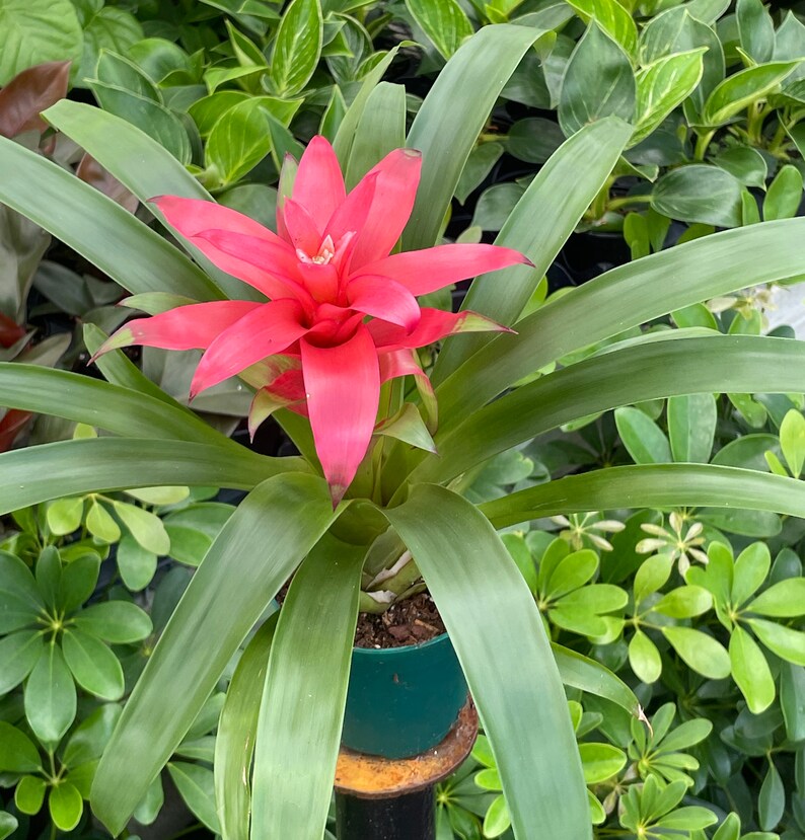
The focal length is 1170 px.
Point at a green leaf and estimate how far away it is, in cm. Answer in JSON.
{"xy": [208, 633], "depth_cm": 68.8}
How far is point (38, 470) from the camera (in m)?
0.71
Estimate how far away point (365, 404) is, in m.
0.66
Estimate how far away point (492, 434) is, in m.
0.79
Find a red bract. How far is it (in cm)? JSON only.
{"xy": [319, 298], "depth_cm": 69.7}
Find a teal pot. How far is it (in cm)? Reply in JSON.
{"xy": [403, 698], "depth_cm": 80.8}
